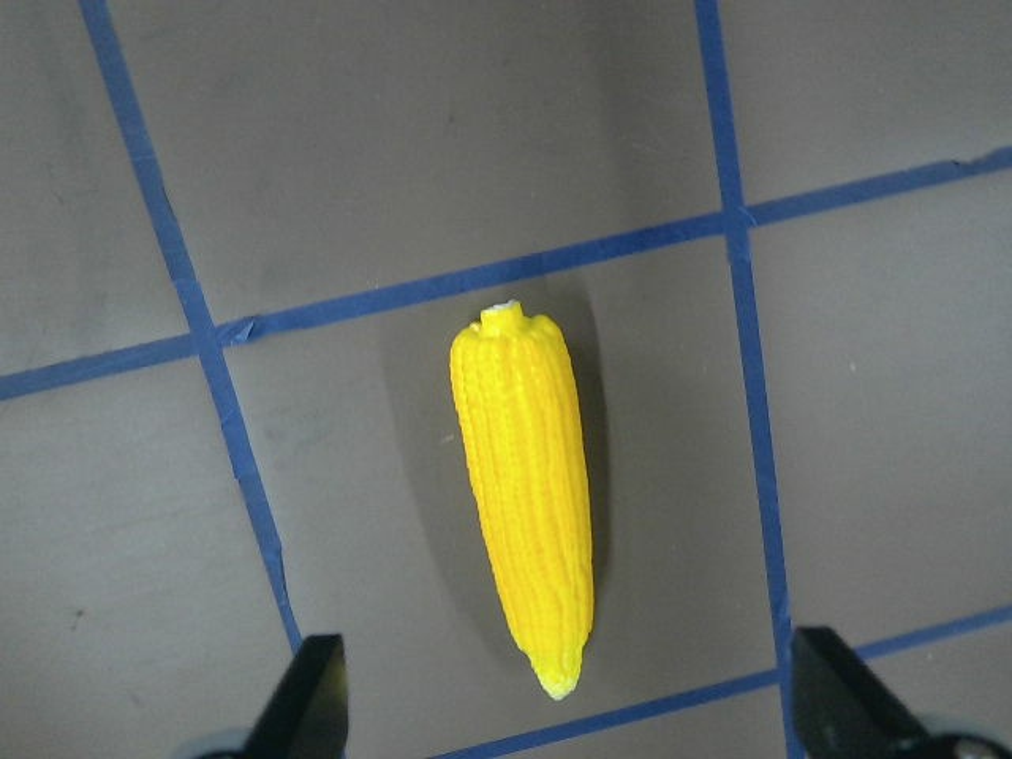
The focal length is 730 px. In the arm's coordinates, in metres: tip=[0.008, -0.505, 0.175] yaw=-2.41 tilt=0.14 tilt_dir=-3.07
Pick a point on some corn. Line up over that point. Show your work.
Corn: at (522, 505)
Going straight down, the gripper lands at: (504, 463)
Error right in the image ≈ 0.007 m
Error up in the image ≈ -0.018 m
Image right, in the arm's axes = (cos(yaw), sin(yaw)) = (cos(-2.41), sin(-2.41)) = (-0.744, -0.668)
Image up, in the arm's axes = (-sin(yaw), cos(yaw)) = (0.668, -0.744)
Move = error right × image right + error up × image up = 0.007 × (-0.744, -0.668) + (-0.018) × (0.668, -0.744) = (-0.017, 0.009) m
Goal = tip + move = (0.008, -0.505) + (-0.017, 0.009) = (-0.009, -0.496) m
Length of the move = √((-0.017)² + 0.009²) = 0.019 m
Lined up before the move (within 0.02 m)? 0.019 < 0.02, so yes
